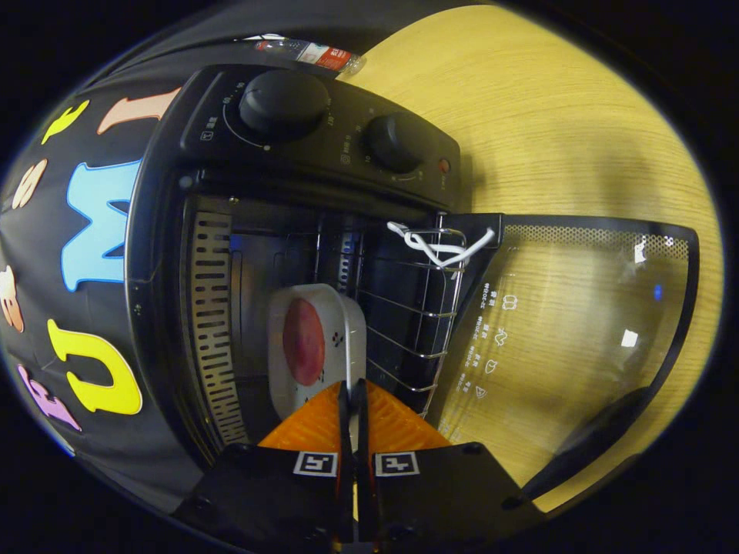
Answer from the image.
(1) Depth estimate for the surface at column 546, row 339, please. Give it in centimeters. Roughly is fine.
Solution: Approx. 12 cm
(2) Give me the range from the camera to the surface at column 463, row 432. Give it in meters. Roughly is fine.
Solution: Approx. 0.15 m
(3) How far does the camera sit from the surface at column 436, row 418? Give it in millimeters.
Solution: Approx. 176 mm
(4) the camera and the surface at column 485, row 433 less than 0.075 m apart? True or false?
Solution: False
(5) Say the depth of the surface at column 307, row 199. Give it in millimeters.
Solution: Approx. 105 mm
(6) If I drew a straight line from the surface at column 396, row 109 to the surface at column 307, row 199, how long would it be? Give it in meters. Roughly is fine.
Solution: Approx. 0.08 m
